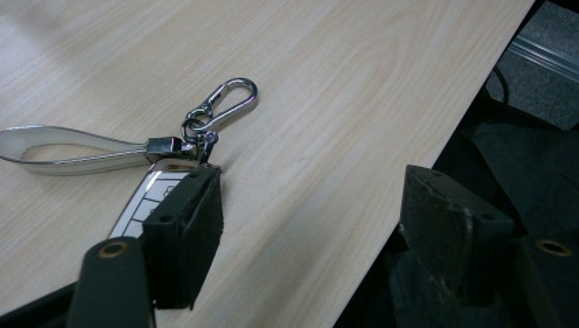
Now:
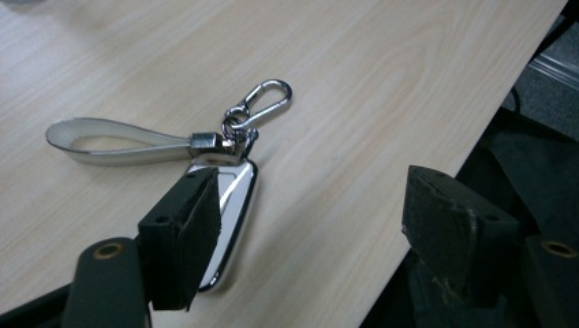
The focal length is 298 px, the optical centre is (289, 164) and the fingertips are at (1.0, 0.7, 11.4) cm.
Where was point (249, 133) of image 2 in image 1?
[207, 137]
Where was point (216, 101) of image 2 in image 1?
[178, 103]
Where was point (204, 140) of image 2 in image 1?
[161, 145]
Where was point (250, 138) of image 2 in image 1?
[209, 142]
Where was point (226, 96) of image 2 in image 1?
[188, 97]
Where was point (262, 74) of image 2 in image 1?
[227, 72]
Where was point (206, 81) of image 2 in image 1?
[168, 82]
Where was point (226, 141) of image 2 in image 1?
[185, 145]
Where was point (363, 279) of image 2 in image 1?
[332, 284]
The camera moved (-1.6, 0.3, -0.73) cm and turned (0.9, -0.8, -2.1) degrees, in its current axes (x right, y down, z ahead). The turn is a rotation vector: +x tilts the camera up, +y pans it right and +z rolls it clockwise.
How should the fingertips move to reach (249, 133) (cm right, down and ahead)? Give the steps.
Same point in image 1: (207, 137)
Lens distortion: small
Without the rotation = (207, 137) rotated by (-0.9, 0.8, 2.1) degrees = (213, 139)
Parallax in x = 213 - 249 = -36 px
Pixels from centre = 213 - 289 = -76 px
Depth = (focal length * move right - pixels from centre * move ahead) / parallax = (298 * (-1.6) - (-76) * (-0.73)) / (-36) = (-476.8 - 55.48) / (-36) = -532.28 / (-36) = 14.8 cm
Right of the camera = (x - centre x) * depth / focal length = (249 - 289) * 14.8 / 298 = -2.0 cm
Down from the camera = (y - centre y) * depth / focal length = (133 - 164) * 14.8 / 298 = -1.5 cm
From the fingertips = (right, down, depth) - fingertips = (-2.0, -1.5, 14.8) - (1.0, 0.7, 11.4) = (-3.0, -2.2, 3.4) cm
Between the fingers? no
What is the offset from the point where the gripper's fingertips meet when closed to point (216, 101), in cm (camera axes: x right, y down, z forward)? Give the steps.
Same point in image 1: (178, 103)
Lens distortion: small
Without the rotation = (178, 103) rotated by (-0.9, 0.8, 2.1) degrees = (185, 104)
Parallax in x = 185 - 216 = -31 px
Pixels from centre = 185 - 289 = -104 px
Depth = (focal length * move right - pixels from centre * move ahead) / parallax = (298 * (-1.6) - (-104) * (-0.73)) / (-31) = (-476.8 - 75.92) / (-31) = -552.72 / (-31) = 17.8 cm
Right of the camera = (x - centre x) * depth / focal length = (216 - 289) * 17.8 / 298 = -4.4 cm
Down from the camera = (y - centre y) * depth / focal length = (101 - 164) * 17.8 / 298 = -3.8 cm
From the fingertips = (right, down, depth) - fingertips = (-4.4, -3.8, 17.8) - (1.0, 0.7, 11.4) = (-5.4, -4.5, 6.4) cm
Between the fingers? no
